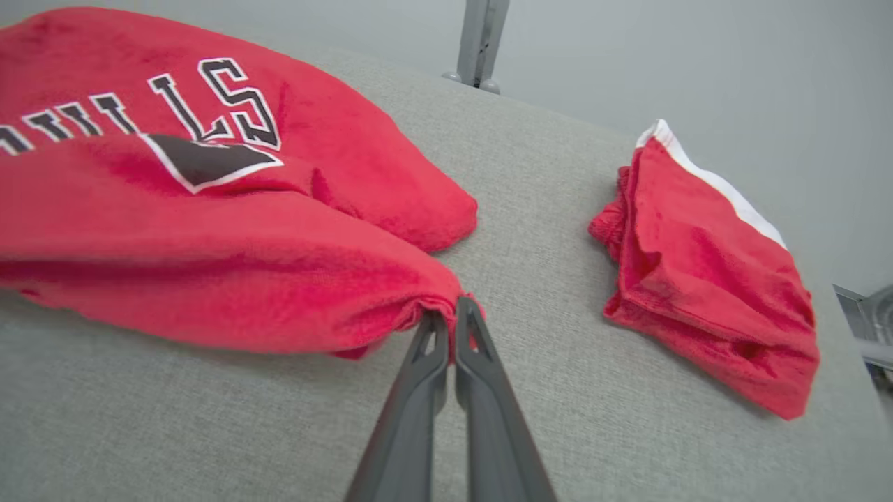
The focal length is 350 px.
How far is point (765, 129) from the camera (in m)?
0.551
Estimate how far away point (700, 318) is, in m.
0.178
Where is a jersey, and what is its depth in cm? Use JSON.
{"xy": [209, 230], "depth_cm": 12.8}
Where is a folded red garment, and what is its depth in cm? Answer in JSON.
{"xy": [704, 272], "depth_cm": 20.2}
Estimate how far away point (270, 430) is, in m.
0.157
